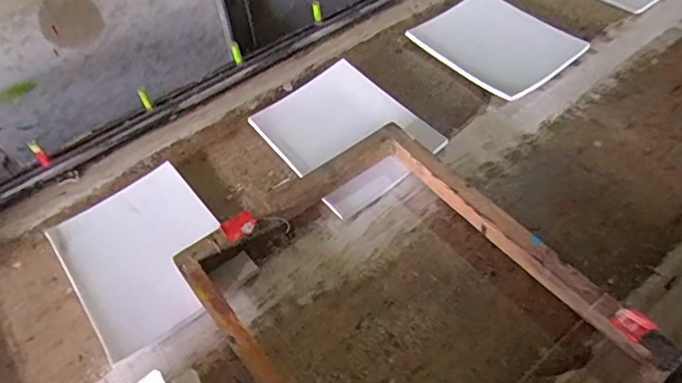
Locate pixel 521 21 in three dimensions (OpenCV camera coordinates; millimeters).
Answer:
(362, -342, 1043)

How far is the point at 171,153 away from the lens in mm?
890

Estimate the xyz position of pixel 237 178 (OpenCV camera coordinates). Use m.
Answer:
(-0.170, -0.021, 0.855)

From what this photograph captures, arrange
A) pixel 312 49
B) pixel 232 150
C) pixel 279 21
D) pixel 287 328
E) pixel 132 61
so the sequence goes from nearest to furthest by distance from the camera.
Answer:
pixel 287 328
pixel 232 150
pixel 312 49
pixel 132 61
pixel 279 21

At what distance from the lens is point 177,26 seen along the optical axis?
3.981 feet

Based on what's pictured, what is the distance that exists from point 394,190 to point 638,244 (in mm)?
354

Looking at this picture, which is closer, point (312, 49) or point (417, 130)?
point (417, 130)

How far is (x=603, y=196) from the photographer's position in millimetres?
774

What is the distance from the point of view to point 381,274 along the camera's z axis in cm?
72.7

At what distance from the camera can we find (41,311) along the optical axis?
72.7 centimetres

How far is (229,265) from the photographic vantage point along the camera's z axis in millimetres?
732

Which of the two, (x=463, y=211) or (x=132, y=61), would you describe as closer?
(x=463, y=211)

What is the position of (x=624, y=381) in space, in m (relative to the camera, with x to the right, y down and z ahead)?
(0.326, 0.218, 0.597)

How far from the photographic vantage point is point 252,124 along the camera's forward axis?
0.904 m

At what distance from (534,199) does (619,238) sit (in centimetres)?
12.4

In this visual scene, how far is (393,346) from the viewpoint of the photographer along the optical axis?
668 millimetres

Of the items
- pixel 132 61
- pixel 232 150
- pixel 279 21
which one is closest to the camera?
pixel 232 150

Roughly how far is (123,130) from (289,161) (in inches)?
11.86

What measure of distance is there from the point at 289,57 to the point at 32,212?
52.2cm

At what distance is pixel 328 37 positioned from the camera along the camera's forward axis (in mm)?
1031

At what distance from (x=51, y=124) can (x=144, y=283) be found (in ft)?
2.038

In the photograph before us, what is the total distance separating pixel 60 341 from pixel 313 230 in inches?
14.64
